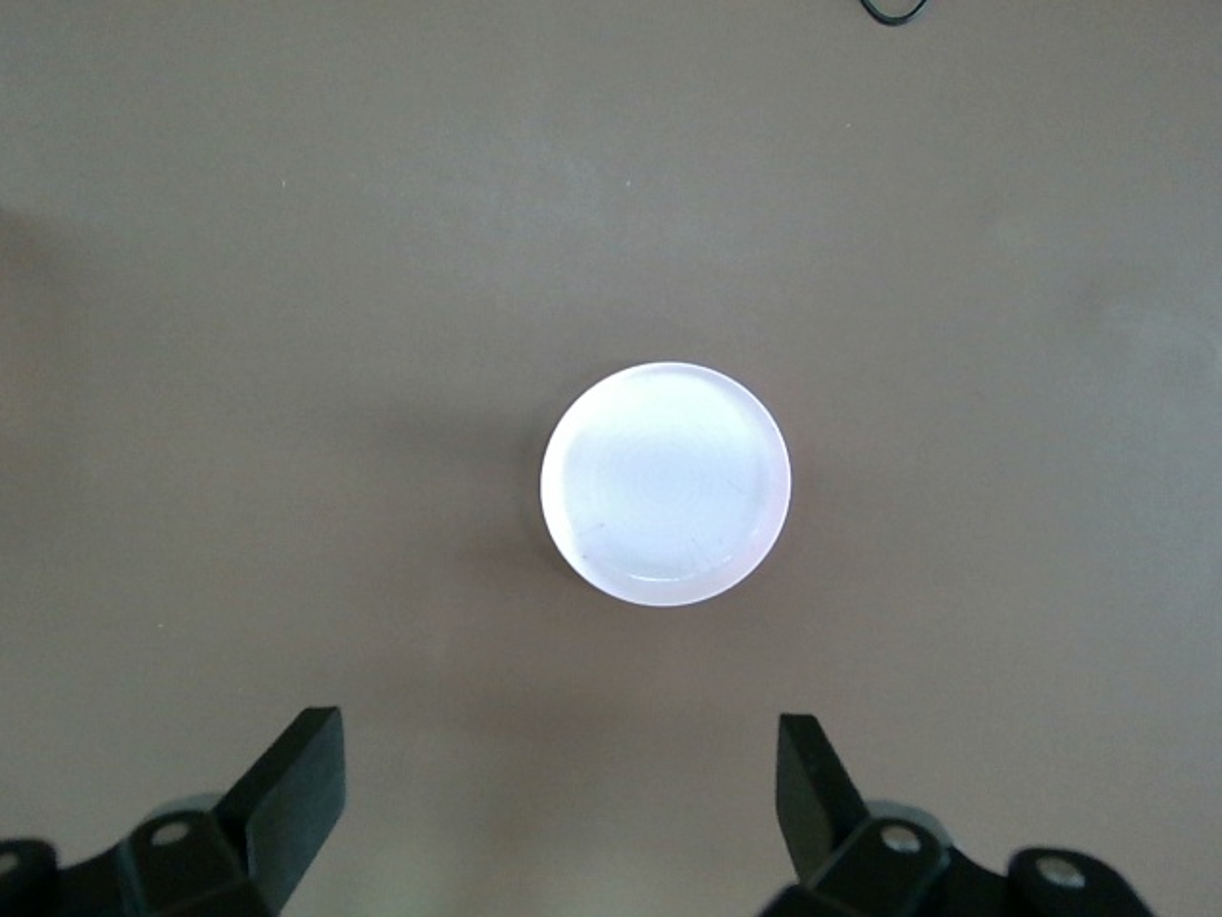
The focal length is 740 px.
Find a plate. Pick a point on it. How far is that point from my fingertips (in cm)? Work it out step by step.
Where the fingertips would meet: at (566, 730), depth ≈ 16.4 cm
Plate: at (663, 482), depth ≈ 56.5 cm
Ahead = object depth - fingertip depth = 56.5 - 16.4 = 40.1 cm
Right of the fingertips ≈ 4.7 cm
Down from the fingertips ≈ -4.4 cm
Straight-line distance = sqrt(ahead^2 + right^2 + down^2) = sqrt(40.1^2 + 4.7^2 + (-4.4)^2) = 40.6 cm
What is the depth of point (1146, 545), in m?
0.592
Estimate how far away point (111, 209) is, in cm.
51.9
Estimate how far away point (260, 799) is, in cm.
11.5
